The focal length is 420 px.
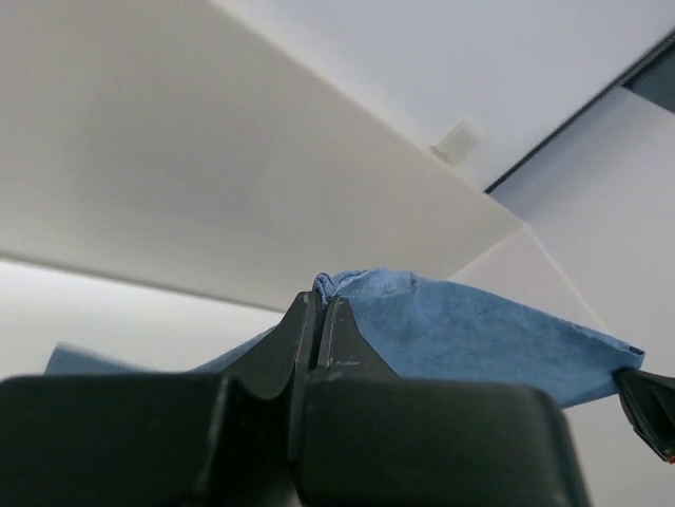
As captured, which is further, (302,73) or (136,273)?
(136,273)

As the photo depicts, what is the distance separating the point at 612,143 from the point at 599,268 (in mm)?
294

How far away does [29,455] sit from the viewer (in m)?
0.03

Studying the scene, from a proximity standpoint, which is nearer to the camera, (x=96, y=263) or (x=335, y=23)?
(x=335, y=23)

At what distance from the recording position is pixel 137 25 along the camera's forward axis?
47.5cm

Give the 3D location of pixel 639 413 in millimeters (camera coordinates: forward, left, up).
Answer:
(408, -301, -155)

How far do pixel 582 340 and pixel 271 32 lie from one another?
52.0 centimetres

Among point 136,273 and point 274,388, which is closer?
point 274,388

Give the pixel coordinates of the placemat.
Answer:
(476, 333)

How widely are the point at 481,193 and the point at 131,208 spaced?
2.319 feet

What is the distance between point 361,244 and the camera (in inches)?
37.09

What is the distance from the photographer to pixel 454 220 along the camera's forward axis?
967 mm

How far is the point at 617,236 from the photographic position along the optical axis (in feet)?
2.88

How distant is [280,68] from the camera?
0.56 metres

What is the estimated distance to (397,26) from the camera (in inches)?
23.92

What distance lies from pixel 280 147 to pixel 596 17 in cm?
59.1

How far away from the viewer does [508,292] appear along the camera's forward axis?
1025 mm

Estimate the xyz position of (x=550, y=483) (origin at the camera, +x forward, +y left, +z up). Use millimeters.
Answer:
(29, -15, -16)
